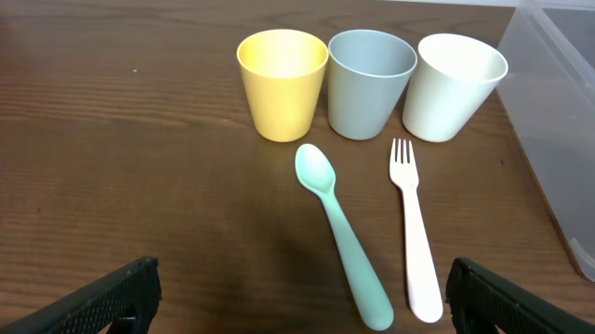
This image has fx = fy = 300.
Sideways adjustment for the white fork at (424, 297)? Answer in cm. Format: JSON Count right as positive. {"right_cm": 8.5}
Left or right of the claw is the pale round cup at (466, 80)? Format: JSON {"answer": "right"}
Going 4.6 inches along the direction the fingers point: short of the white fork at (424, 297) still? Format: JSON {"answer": false}
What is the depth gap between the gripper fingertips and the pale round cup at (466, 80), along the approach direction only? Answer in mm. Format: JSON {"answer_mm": 175}
